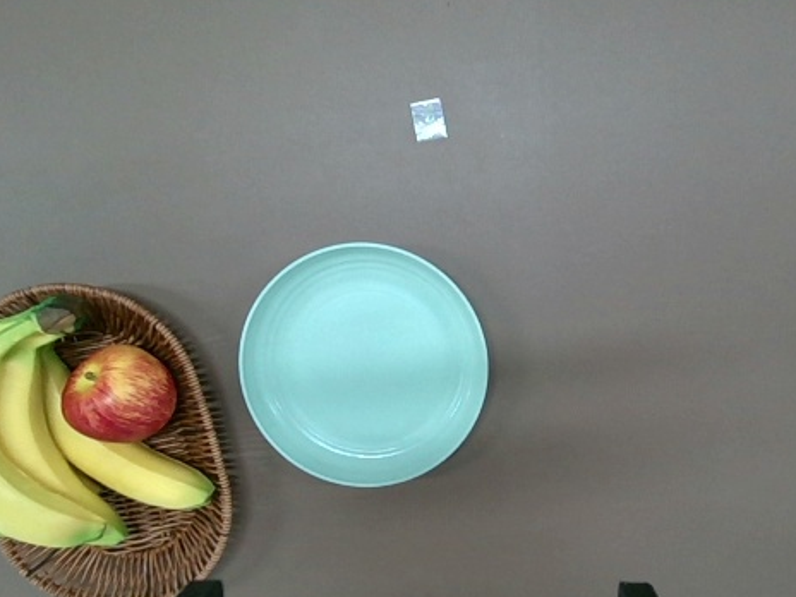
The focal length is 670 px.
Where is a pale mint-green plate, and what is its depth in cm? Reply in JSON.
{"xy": [364, 364], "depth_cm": 54.6}
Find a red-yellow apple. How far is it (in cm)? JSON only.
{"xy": [119, 393], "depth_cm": 47.8}
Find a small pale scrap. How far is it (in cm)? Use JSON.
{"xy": [429, 119], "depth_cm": 51.6}
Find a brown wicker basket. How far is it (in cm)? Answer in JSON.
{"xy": [168, 549], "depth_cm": 56.7}
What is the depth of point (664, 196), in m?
0.525
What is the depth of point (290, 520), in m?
0.576
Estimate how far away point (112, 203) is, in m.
0.529
